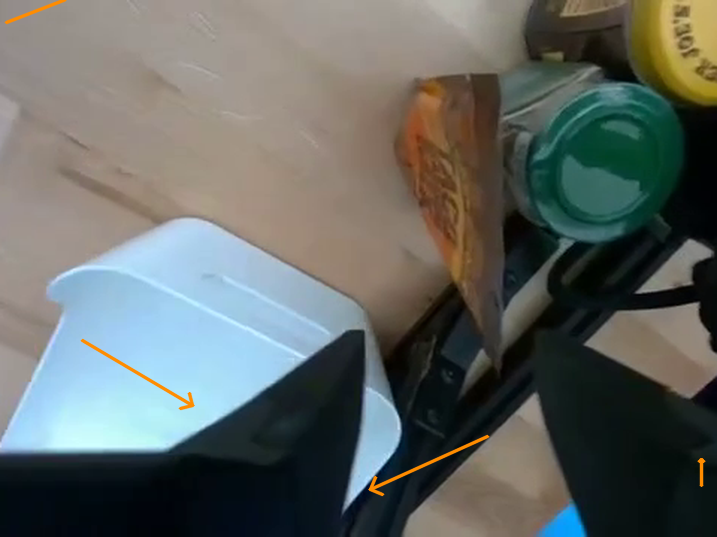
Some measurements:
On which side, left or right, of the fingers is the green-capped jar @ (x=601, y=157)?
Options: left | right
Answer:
right
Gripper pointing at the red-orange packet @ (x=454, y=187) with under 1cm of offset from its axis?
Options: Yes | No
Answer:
No
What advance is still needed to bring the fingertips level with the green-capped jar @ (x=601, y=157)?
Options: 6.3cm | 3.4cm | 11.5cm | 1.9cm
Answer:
3.4cm
